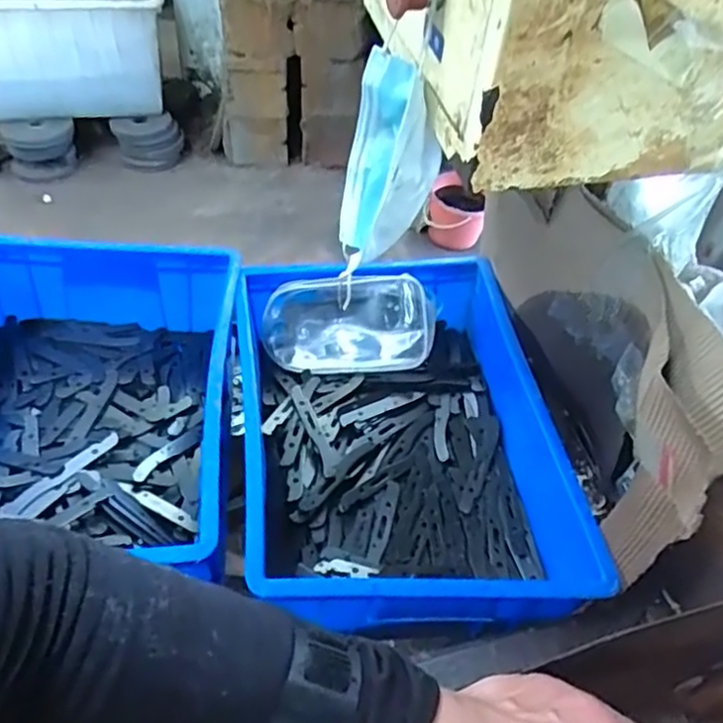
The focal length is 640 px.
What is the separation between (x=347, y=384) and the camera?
731 mm

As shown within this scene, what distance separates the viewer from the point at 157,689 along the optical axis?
266 millimetres

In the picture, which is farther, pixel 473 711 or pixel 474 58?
pixel 474 58

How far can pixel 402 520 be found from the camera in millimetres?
636

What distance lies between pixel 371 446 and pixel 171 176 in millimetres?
1636

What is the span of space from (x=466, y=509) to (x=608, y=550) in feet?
0.505

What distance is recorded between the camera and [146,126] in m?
2.034

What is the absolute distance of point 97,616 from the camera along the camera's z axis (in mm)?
262

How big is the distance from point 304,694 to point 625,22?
374 millimetres

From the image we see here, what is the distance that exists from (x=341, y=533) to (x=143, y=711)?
1.205 ft

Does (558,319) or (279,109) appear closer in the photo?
(558,319)

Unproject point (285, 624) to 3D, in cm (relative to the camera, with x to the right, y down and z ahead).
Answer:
(-3.6, 12.5, 30.5)

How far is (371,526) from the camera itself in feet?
2.069

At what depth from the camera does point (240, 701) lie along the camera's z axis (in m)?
0.279

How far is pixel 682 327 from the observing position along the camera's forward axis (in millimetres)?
453

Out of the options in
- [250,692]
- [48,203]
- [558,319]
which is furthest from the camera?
[48,203]

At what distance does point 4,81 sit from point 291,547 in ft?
5.898

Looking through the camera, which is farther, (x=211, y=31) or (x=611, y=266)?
(x=211, y=31)

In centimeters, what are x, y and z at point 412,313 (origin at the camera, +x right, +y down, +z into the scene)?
(5.9, -5.6, 74.4)

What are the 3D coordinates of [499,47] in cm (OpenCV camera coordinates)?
(7.4, -16.8, 34.3)

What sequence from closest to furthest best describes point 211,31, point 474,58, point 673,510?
point 474,58 → point 673,510 → point 211,31

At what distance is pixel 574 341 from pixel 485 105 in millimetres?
316

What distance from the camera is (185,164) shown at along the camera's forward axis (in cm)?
207.7
